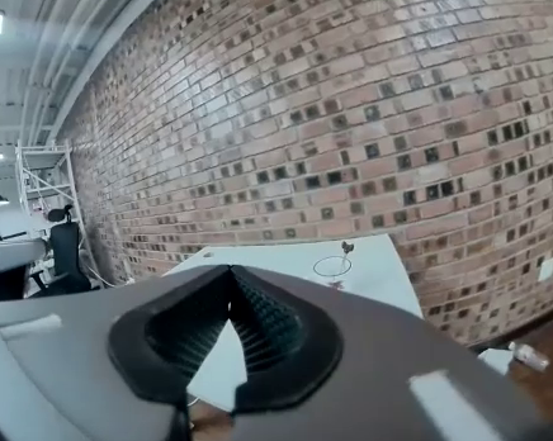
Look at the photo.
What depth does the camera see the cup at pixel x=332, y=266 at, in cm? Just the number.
43.5
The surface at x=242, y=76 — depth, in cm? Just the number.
61.6
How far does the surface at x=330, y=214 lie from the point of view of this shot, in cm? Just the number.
71.5
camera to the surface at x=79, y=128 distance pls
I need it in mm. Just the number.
1135
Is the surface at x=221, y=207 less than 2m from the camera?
yes
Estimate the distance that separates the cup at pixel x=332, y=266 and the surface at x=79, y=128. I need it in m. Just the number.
2.411
